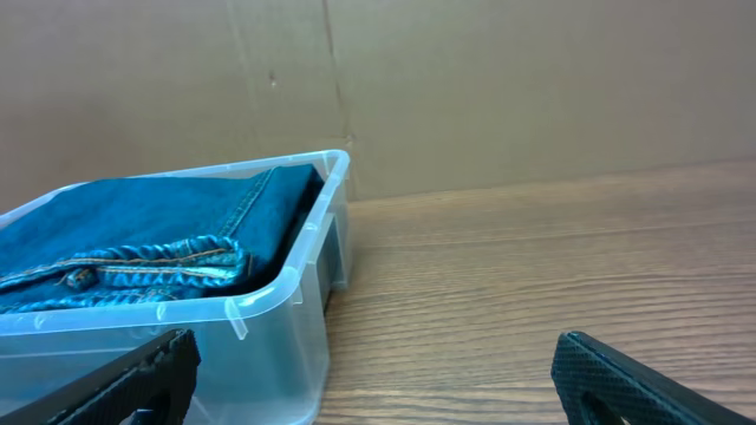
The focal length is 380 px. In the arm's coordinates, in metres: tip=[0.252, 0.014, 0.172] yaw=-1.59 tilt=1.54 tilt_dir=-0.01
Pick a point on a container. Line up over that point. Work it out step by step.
Container: pixel (258, 329)
Going straight down, the gripper lands: below the image
Offset right in the image ~ -0.081 m
Offset up in the image ~ 0.098 m
Image right, in the arm's axes = (cos(yaw), sin(yaw)) = (cos(-1.59), sin(-1.59)) = (-0.019, -1.000)
Image up, in the arm's axes = (-sin(yaw), cos(yaw)) = (1.000, -0.019)
Move = offset right * image right + offset up * image up = -0.081 * (-0.019, -1.000) + 0.098 * (1.000, -0.019) = (0.100, 0.079) m
New position = tip + move = (0.252, 0.014) + (0.100, 0.079) = (0.352, 0.093) m
Length of the move = sqrt(0.100**2 + 0.079**2) = 0.127 m
Lined up already (within 0.02 m)? 0.127 >= 0.02, so no
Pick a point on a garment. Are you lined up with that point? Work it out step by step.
Garment: pixel (145, 240)
Going straight down, the gripper lands: below the image
Offset right in the image ~ -0.185 m
Offset up in the image ~ 0.179 m
Image right, in the arm's axes = (cos(yaw), sin(yaw)) = (cos(-1.59), sin(-1.59)) = (-0.019, -1.000)
Image up, in the arm's axes = (-sin(yaw), cos(yaw)) = (1.000, -0.019)
Move = offset right * image right + offset up * image up = -0.185 * (-0.019, -1.000) + 0.179 * (1.000, -0.019) = (0.183, 0.182) m
New position = tip + move = (0.252, 0.014) + (0.183, 0.182) = (0.435, 0.196) m
Length of the move = sqrt(0.183**2 + 0.182**2) = 0.258 m
Lined up (within 0.02 m)? 0.258 >= 0.02, so no
